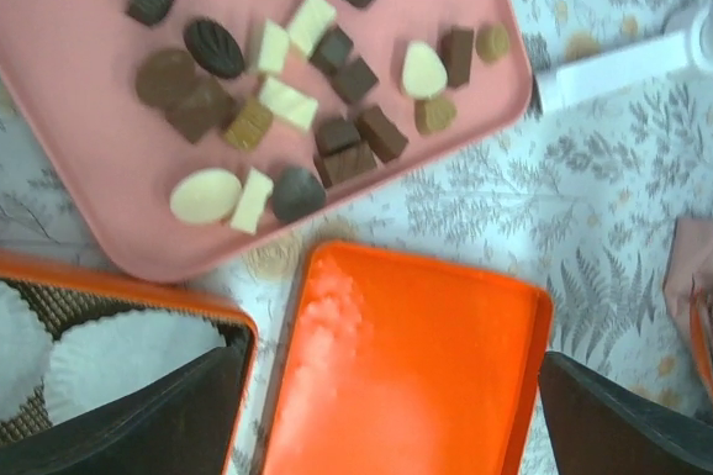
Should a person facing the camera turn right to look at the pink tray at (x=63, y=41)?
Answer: yes
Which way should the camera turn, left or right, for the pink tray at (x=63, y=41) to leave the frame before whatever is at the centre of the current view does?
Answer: right
